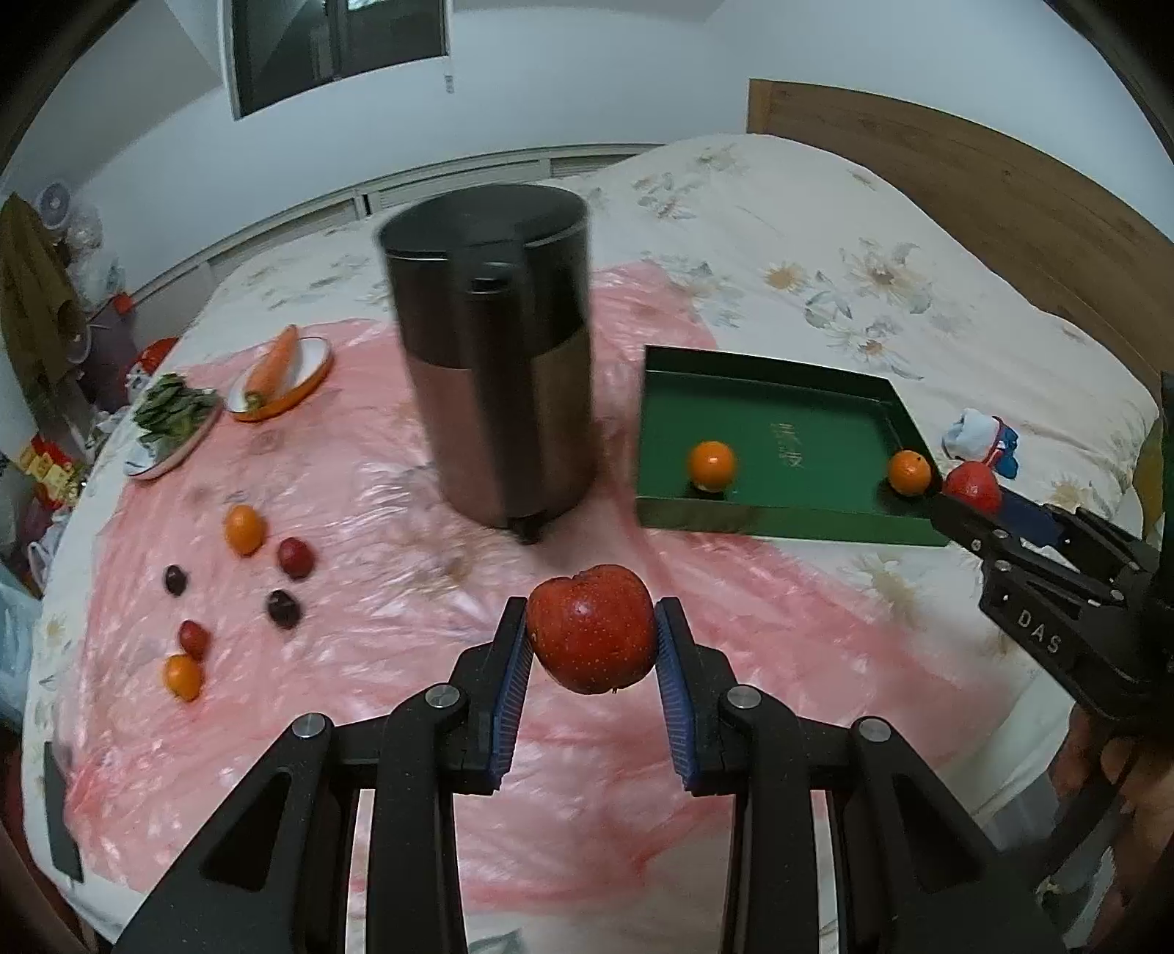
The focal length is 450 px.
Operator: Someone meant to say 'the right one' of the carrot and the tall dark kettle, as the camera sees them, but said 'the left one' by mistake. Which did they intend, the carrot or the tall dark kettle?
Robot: the tall dark kettle
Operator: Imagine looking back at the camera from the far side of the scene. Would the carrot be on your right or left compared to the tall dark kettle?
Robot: right
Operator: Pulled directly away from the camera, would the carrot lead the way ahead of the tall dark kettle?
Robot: yes
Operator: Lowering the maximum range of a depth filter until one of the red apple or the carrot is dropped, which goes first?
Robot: the carrot
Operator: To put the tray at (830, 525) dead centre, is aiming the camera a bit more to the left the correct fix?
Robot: no
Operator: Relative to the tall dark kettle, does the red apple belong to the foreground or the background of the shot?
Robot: the foreground
